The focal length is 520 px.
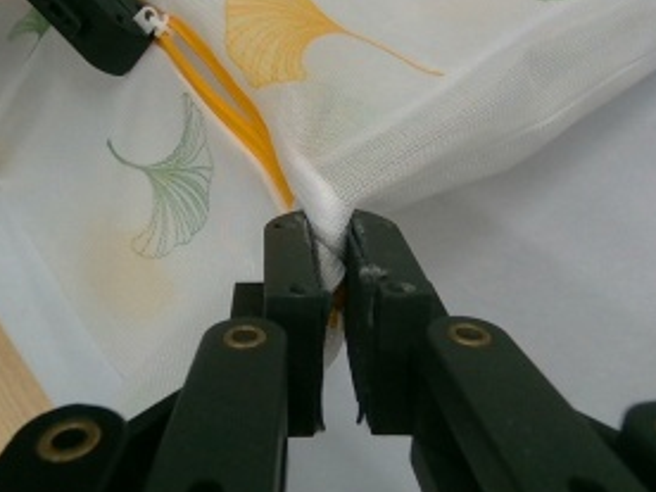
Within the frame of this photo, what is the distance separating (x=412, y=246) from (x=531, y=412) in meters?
0.11

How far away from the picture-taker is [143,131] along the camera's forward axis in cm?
19.6

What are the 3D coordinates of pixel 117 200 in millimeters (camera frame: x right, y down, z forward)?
(-82, -18, 195)

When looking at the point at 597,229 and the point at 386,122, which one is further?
the point at 597,229

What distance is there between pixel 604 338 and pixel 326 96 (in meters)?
0.10

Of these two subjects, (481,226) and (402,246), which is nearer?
(402,246)

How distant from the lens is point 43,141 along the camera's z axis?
22.0 centimetres

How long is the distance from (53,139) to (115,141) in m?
0.04

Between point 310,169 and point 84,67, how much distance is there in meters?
0.16

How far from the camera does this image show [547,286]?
15.5cm

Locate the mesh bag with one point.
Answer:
(459, 86)

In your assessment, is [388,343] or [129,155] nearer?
[388,343]

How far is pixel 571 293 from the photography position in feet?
0.50

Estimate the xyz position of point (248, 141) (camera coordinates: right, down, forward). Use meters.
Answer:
(-0.026, -0.034, 0.167)

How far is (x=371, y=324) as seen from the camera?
0.08m

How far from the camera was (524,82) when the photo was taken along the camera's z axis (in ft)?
0.45

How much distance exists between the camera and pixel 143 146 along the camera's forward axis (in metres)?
0.20

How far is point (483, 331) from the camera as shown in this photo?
0.07m
